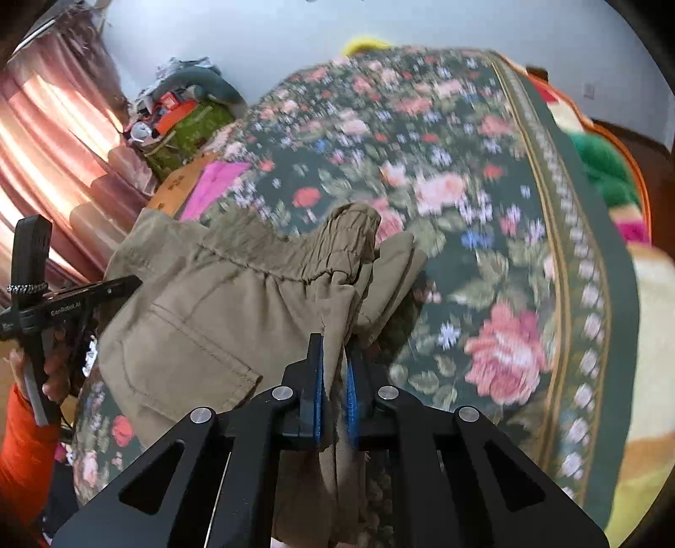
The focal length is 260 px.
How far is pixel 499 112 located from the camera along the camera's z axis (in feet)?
0.791

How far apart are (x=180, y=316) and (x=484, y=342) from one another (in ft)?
0.639

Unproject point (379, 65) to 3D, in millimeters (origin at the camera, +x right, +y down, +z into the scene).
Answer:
(112, -492, 443)

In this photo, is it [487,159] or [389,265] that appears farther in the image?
[487,159]

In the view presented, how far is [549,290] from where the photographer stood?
0.115 m

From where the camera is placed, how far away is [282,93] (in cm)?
57.4

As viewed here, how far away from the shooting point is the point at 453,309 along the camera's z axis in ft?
0.496

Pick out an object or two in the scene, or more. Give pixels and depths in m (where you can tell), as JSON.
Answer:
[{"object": "orange sleeve", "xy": [25, 447]}, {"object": "elastic waistband", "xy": [295, 249], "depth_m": 0.185}]

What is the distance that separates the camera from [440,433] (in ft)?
0.200

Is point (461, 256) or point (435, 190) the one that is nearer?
point (461, 256)

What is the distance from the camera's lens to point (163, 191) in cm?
79.5

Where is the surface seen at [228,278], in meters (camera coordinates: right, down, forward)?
(-0.074, 0.000, 0.179)

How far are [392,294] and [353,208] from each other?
6.3 centimetres

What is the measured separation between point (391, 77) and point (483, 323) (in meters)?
0.536

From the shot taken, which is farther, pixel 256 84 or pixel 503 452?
pixel 256 84

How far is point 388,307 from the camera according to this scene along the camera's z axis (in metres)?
0.144

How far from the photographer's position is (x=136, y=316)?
0.172 metres
